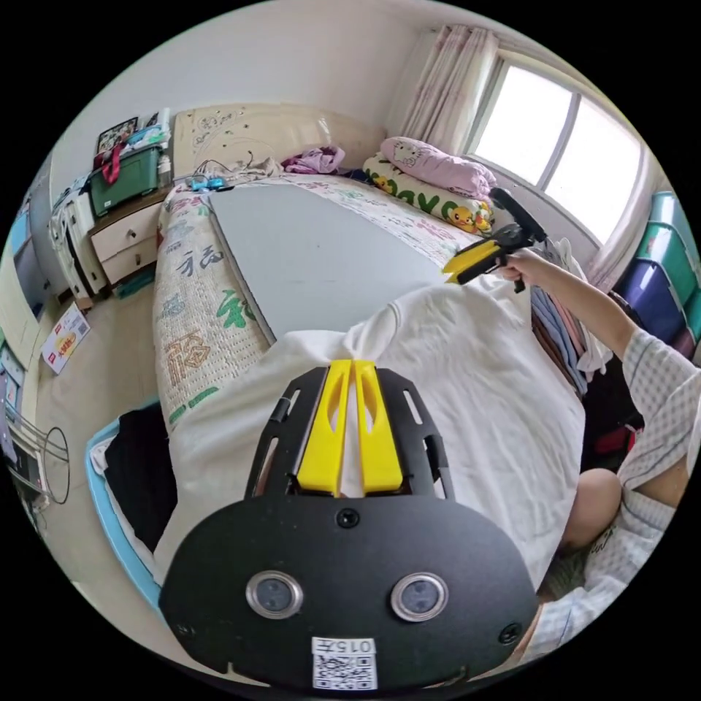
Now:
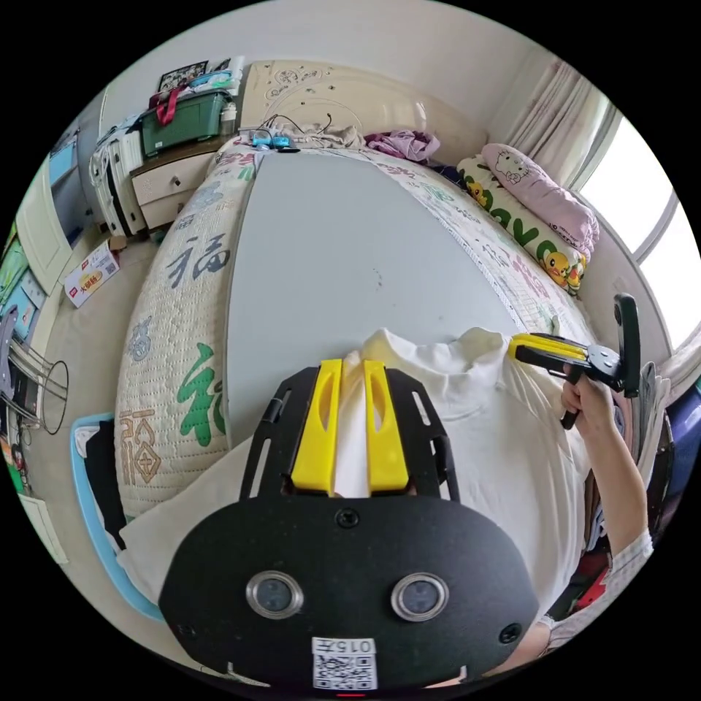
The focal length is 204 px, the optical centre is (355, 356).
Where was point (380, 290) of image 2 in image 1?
[321, 248]
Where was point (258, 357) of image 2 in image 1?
[265, 281]
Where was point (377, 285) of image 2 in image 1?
[318, 247]
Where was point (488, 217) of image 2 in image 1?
[395, 200]
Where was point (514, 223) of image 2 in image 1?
[418, 197]
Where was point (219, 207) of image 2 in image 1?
[196, 233]
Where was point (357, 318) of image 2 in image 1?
[312, 260]
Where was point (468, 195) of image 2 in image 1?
[376, 188]
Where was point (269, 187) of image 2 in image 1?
[228, 215]
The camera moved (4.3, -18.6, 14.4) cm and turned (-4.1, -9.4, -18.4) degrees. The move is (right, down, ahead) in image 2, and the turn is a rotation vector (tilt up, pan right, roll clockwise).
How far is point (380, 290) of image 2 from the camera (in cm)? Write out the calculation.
Same point in image 1: (321, 248)
Lens distortion: too large to triangulate
Depth by eye ≈ 26.2 cm
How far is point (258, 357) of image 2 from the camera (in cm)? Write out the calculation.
Same point in image 1: (265, 281)
Lens distortion: too large to triangulate
Depth by eye ≈ 18.1 cm
